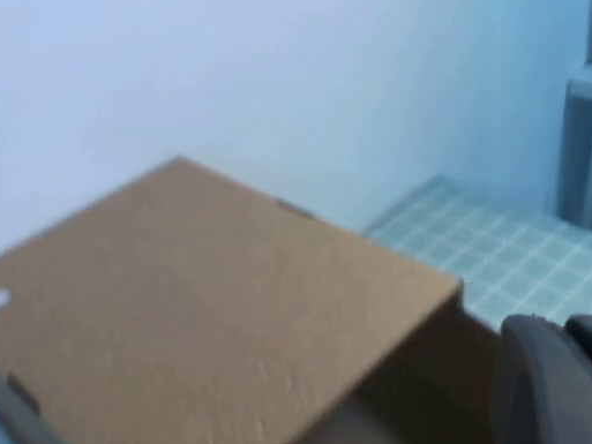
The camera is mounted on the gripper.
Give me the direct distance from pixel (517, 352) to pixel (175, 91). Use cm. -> 57 cm.
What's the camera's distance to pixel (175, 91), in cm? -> 64 cm.
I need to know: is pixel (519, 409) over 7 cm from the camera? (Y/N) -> Y.
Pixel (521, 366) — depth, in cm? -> 10 cm.
